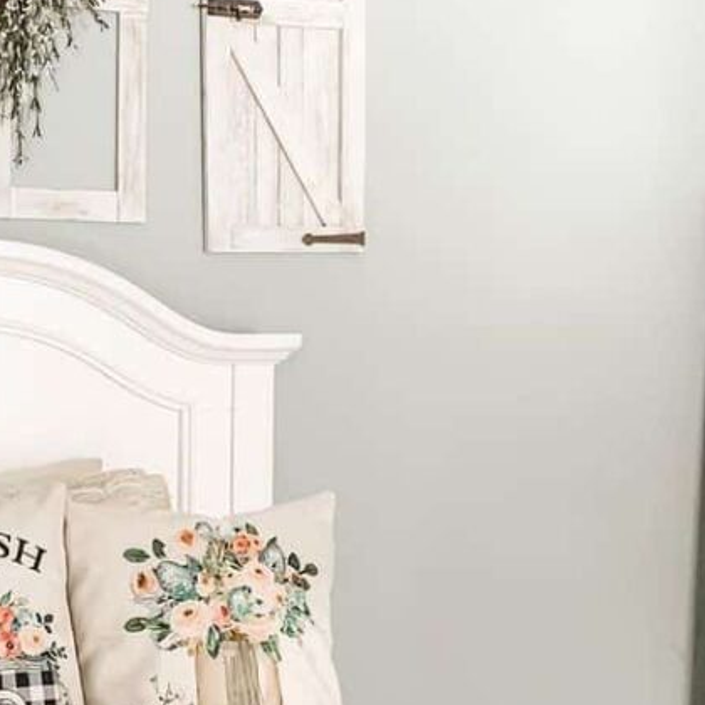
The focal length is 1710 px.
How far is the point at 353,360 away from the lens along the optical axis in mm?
3229

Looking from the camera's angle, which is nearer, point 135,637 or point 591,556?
point 135,637

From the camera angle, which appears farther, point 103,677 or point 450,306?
point 450,306

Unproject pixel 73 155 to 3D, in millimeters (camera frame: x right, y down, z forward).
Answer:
(-478, -338, 2929)

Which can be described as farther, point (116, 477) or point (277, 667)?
point (116, 477)

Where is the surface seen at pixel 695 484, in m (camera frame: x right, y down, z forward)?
(0.71, 0.28, 3.66)

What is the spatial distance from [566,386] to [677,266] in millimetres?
369

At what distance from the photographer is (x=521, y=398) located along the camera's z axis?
3.42m

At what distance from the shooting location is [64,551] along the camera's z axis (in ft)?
7.66

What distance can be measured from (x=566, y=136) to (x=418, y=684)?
1111 mm

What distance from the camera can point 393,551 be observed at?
3272 millimetres

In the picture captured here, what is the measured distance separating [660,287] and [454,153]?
567 mm

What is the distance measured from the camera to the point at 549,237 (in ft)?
11.3

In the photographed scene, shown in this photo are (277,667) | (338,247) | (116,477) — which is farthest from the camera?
(338,247)

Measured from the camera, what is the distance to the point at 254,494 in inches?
119

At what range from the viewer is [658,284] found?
11.8 feet

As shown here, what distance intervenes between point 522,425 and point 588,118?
62cm

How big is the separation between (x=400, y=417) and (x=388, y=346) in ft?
0.45

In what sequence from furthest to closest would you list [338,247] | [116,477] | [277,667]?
[338,247] → [116,477] → [277,667]

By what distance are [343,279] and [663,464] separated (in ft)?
2.79

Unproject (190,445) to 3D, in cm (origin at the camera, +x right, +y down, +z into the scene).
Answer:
(-28, 16, 295)

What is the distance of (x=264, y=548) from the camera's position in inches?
82.1

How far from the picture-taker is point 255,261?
313cm
